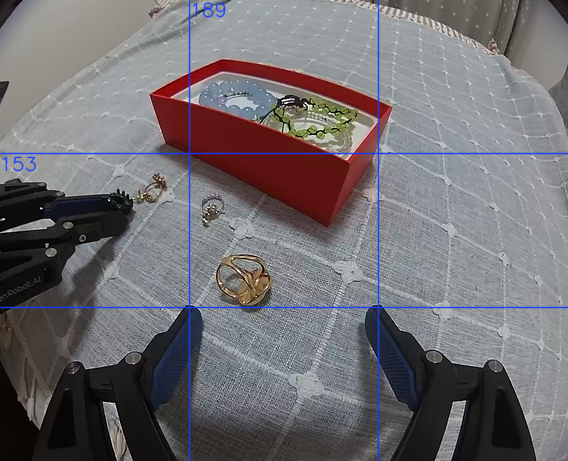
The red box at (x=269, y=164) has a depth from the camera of 144 mm.
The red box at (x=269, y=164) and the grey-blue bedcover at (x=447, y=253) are 142 mm apart.
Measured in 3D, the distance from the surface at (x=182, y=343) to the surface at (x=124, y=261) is 84 mm.
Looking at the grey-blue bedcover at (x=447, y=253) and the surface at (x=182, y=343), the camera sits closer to the surface at (x=182, y=343).
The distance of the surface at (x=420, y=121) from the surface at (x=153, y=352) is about 356 mm.
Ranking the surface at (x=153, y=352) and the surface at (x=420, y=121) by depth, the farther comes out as the surface at (x=420, y=121).
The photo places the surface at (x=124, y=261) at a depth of 133 mm.
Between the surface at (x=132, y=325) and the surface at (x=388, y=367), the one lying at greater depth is the surface at (x=132, y=325).
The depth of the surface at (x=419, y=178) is 190 mm.
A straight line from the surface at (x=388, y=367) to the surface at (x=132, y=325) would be 135 mm long.
